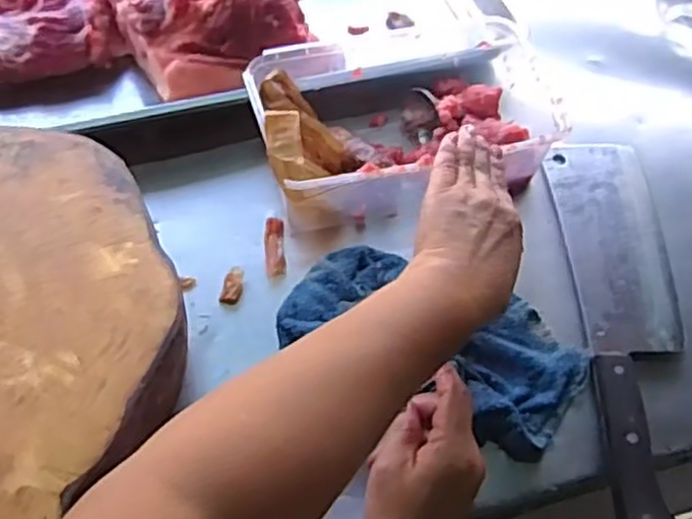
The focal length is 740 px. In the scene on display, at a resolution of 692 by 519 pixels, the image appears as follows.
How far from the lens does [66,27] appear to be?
0.703 meters

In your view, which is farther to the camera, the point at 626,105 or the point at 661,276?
the point at 626,105

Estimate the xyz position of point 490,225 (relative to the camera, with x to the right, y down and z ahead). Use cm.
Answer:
(9.7, -2.3, 49.9)

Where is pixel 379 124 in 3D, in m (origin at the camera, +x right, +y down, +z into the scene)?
(0.032, -0.129, 0.707)

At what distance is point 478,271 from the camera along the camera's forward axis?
0.474m

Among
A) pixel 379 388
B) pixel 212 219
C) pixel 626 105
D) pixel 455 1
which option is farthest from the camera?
pixel 455 1

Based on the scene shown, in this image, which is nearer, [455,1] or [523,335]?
[523,335]

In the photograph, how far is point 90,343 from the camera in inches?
18.45

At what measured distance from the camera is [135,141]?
0.676 meters

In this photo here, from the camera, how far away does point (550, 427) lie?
544 millimetres

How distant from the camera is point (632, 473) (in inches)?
19.79

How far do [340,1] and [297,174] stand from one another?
1.085 feet

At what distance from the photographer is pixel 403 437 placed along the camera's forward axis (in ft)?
1.598

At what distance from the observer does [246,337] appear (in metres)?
0.579

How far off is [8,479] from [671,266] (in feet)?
1.709

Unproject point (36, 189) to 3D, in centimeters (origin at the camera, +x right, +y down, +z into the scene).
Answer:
(-22.3, -5.1, 53.6)

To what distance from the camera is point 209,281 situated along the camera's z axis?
609 millimetres

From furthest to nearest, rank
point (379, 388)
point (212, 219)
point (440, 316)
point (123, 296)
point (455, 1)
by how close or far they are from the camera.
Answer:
point (455, 1) → point (212, 219) → point (123, 296) → point (440, 316) → point (379, 388)

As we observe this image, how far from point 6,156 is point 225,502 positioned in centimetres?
36.7

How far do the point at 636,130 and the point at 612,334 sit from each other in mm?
237

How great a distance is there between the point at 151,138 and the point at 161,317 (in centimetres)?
26.0

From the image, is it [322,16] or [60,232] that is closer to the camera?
[60,232]

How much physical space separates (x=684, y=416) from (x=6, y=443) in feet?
1.539
